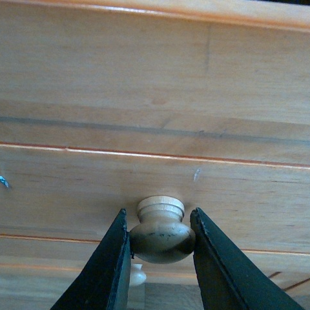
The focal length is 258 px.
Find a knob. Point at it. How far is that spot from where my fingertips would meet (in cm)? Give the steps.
Where the fingertips would meet: at (153, 215), depth ~ 10.0 cm
Knob: at (162, 230), depth ~ 8.5 cm
Forward = object depth - fingertip depth = 8.5 - 10.0 = -1.5 cm
Right of the fingertips ~ 0.2 cm
Down from the fingertips ~ 0.2 cm
Distance = sqrt(forward**2 + right**2 + down**2) = sqrt((-1.5)**2 + 0.2**2 + 0.2**2) = 1.5 cm
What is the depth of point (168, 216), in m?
0.092
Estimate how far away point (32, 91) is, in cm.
6.4
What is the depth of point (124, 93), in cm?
6.4
